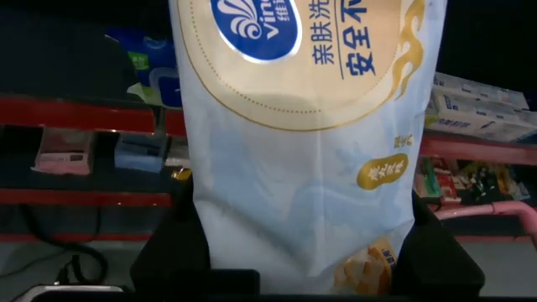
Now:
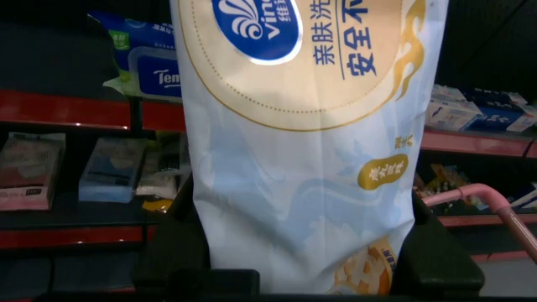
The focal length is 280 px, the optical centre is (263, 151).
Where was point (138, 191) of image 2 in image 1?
[168, 162]
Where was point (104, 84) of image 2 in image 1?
[128, 91]
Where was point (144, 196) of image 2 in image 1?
[173, 167]
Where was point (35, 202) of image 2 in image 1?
[78, 167]
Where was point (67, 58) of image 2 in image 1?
[92, 57]
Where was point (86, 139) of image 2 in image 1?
hidden
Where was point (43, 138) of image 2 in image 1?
hidden
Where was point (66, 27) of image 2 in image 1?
[90, 15]
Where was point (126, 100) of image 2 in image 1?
[149, 109]
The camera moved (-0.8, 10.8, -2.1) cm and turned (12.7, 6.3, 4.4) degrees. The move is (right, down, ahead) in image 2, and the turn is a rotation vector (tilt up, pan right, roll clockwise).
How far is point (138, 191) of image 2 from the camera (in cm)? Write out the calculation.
In image 1: (168, 162)
Lens distortion: small
Corrected for the turn = (168, 162) rotated by (-12.7, -6.3, -4.4) degrees = (131, 237)
Disparity in y = 237 - 191 = 46 px
Pixels from centre = 237 - 151 = 86 px
Depth = (focal length · move down - pixels from centre · move ahead) / disparity = (280 · 10.8 - 86 · (-2.1)) / 46 = (3024 - (-180.6)) / 46 = 3204.6 / 46 = 69.7 cm
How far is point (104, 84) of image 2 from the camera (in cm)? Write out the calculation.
In image 1: (128, 91)
Lens distortion: small
Corrected for the turn = (128, 91) rotated by (-12.7, -6.3, -4.4) degrees = (89, 164)
Disparity in y = 164 - 84 = 80 px
Pixels from centre = 164 - 151 = 13 px
Depth = (focal length · move down - pixels from centre · move ahead) / disparity = (280 · 10.8 - 13 · (-2.1)) / 80 = (3024 - (-27.3)) / 80 = 3051.3 / 80 = 38.1 cm
